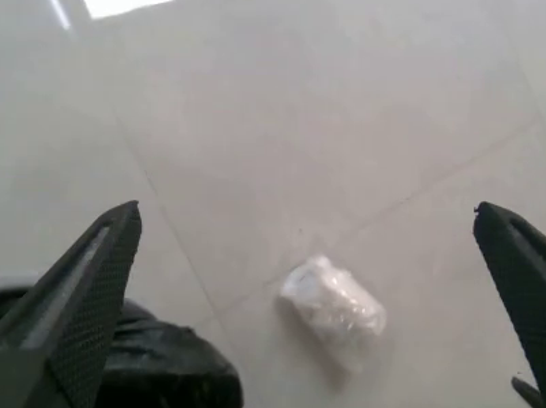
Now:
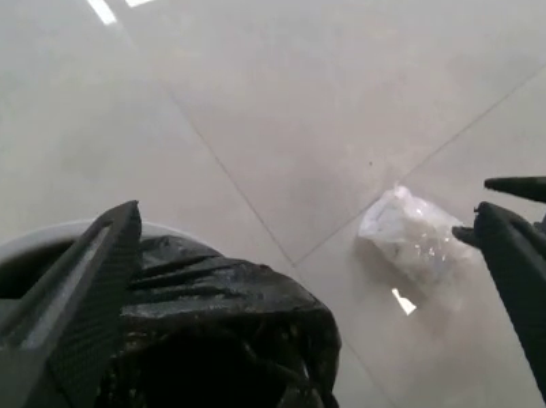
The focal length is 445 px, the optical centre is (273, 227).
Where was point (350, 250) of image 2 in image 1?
[271, 307]
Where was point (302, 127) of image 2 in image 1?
[245, 190]
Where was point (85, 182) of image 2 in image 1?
[31, 212]
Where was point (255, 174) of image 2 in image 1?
[195, 227]
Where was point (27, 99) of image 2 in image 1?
out of view
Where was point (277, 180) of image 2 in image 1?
[214, 234]
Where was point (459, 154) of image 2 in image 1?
[378, 233]
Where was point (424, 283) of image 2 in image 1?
[331, 345]
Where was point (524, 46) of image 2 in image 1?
[444, 149]
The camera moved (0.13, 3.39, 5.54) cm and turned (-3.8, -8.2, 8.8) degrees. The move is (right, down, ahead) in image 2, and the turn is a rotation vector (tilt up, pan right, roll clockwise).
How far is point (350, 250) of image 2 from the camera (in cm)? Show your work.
Match in image 1: (271, 307)
Lens distortion: small
With the camera's turn undone = (271, 307) rotated by (3.8, 8.2, -8.8) degrees = (345, 272)
Parallax in y = 272 − 250 = 22 px
Pixels from centre = 272 − 227 = 45 px
Depth = (focal length × move down − pixels from centre × move ahead) ÷ parallax = (445 × 3.39 − 45 × 5.54) ÷ 22 = (1508.55 − 249.3) ÷ 22 = 1259.25 ÷ 22 = 57.2 cm
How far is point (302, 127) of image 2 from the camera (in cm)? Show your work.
Match in image 1: (245, 190)
Lens distortion: small
With the camera's turn undone = (245, 190) rotated by (3.8, 8.2, -8.8) degrees = (301, 160)
Parallax in y = 160 − 127 = 33 px
Pixels from centre = 160 − 227 = -67 px
Depth = (focal length × move down − pixels from centre × move ahead) ÷ parallax = (445 × 3.39 − (-67) × 5.54) ÷ 33 = (1508.55 − (-371.18)) ÷ 33 = 1879.73 ÷ 33 = 57.0 cm
